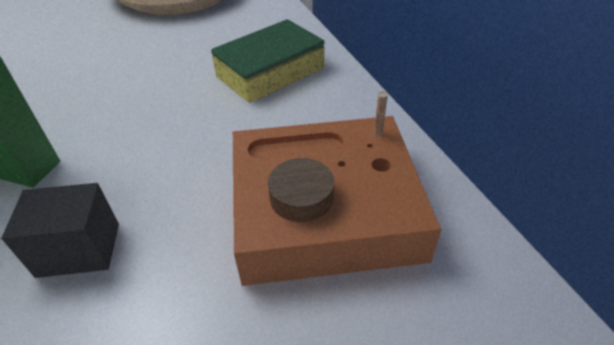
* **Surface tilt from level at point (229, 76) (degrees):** 89 deg
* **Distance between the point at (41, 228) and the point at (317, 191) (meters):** 0.174 m
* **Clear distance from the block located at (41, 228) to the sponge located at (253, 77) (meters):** 0.171 m
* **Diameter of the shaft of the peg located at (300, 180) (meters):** 0.044 m
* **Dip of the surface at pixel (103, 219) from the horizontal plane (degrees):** 90 deg
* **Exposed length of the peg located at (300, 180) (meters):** 0.016 m
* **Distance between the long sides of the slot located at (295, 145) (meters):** 0.023 m
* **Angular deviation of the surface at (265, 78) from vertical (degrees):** 2 deg
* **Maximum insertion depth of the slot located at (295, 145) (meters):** 0.006 m
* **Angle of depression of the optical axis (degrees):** 45 deg
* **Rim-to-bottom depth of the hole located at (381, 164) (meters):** 0.010 m
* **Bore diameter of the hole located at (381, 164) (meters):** 0.014 m
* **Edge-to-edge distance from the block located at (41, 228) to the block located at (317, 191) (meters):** 0.091 m
